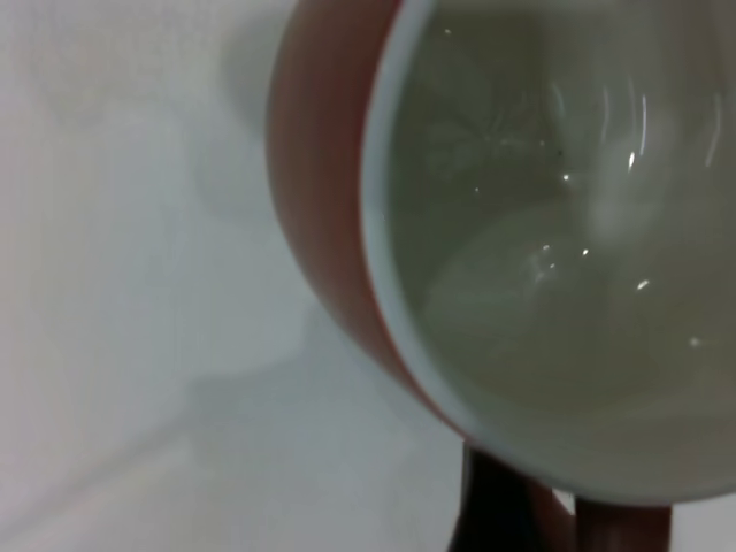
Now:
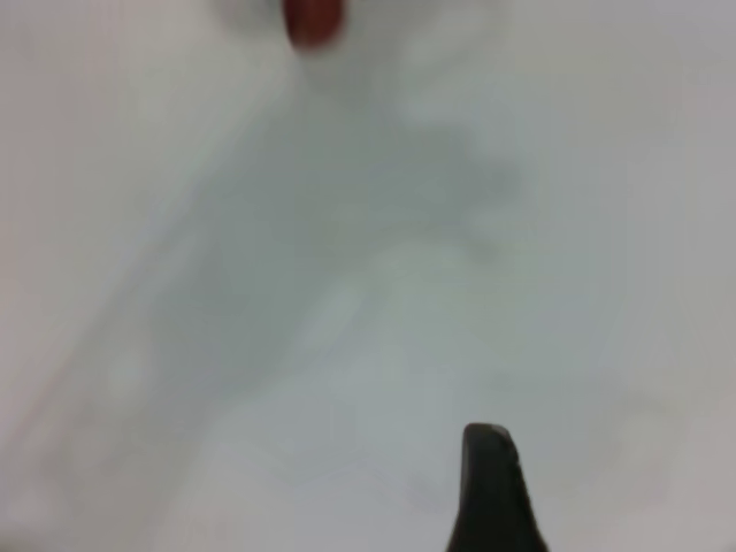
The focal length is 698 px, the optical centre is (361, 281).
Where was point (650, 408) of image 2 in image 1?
out of view
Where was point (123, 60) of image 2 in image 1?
out of view
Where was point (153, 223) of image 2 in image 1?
out of view
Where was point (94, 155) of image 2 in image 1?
out of view
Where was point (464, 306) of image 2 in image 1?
out of view
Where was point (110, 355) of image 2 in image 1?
out of view
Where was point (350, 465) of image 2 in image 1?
out of view
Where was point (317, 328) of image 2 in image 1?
out of view
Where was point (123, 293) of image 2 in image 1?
out of view
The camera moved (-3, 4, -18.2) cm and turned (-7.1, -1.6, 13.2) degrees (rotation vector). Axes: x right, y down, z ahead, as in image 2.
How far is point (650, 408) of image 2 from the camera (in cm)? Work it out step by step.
In image 1: out of view, so can't triangulate
Depth ≈ 44.1 cm
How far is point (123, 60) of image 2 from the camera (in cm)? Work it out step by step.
In image 1: out of view, so can't triangulate
Depth ≈ 29.5 cm
